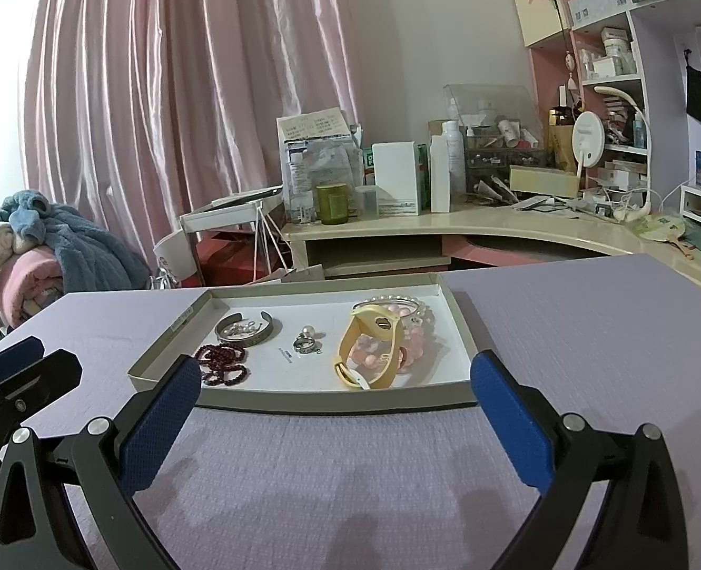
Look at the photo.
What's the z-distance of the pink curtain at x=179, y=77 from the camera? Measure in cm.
84.9 centimeters

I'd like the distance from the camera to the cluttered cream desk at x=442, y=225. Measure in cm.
71.5 centimeters

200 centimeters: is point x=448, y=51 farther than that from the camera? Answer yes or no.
no

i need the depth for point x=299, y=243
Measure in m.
0.741 meters

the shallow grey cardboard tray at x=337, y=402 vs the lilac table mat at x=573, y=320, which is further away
the lilac table mat

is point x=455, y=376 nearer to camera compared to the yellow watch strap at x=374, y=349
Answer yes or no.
yes

